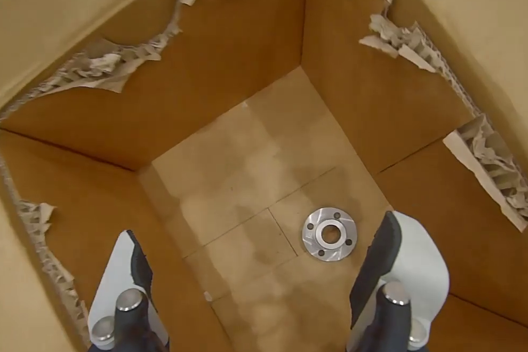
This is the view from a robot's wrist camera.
Could a parallel gripper set to 20 mm close around the round metal flange at [329, 217]?
A: Yes
B: No
=> B
Say the depth of the round metal flange at [329, 217].
A: 147 mm
B: 269 mm
=> B
